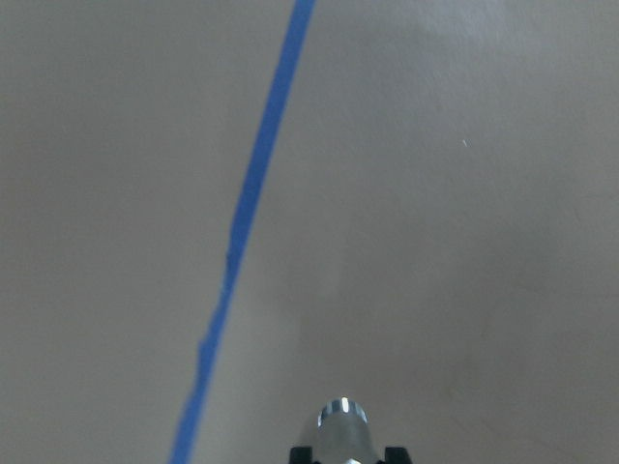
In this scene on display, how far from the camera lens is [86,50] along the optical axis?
23.8 cm

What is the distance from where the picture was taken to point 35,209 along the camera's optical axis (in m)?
0.24

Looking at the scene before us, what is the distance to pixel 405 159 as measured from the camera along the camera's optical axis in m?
0.23

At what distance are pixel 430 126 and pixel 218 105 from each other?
0.359 ft

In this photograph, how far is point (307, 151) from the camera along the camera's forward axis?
9.02 inches

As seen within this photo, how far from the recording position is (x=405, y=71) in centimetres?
22.7

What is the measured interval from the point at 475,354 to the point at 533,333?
1.17 inches

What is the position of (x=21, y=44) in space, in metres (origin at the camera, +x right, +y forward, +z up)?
(-0.155, 0.241, 0.101)

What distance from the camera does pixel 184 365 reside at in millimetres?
229

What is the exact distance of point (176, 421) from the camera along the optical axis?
22.8cm

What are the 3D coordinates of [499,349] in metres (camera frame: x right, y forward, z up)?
(0.094, 0.219, -0.057)

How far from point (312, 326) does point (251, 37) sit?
0.500ft

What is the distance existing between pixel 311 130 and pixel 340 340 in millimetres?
107

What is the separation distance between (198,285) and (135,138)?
0.08m

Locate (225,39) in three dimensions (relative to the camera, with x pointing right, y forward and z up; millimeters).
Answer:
(-43, 234, 101)

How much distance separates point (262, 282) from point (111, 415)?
0.10 meters

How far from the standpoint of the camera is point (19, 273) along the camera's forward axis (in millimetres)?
237

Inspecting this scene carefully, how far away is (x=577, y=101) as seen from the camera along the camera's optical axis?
8.71 inches
